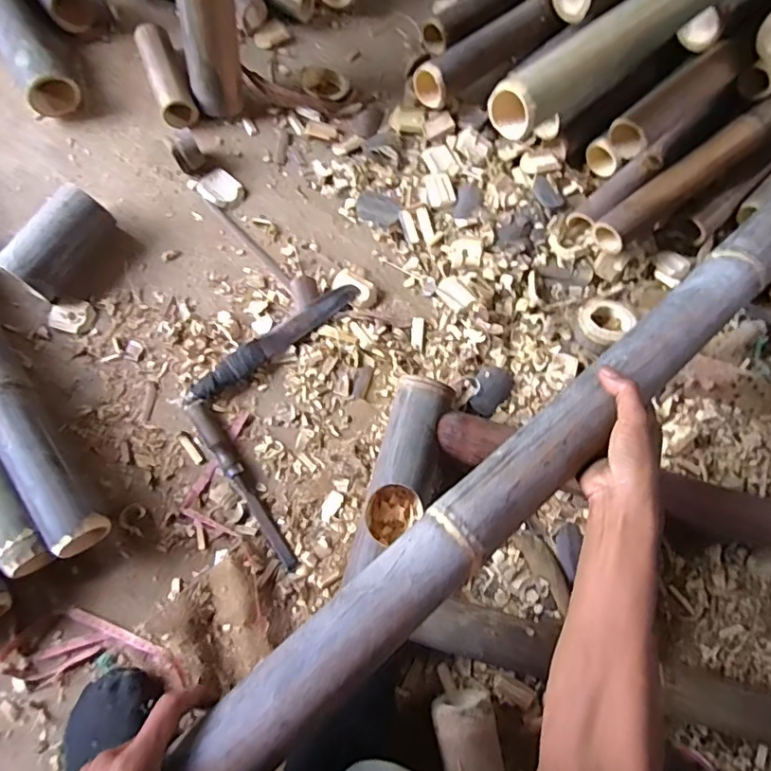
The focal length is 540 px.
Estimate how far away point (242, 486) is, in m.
0.671
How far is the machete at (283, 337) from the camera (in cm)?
72.8
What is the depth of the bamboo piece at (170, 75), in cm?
82.3
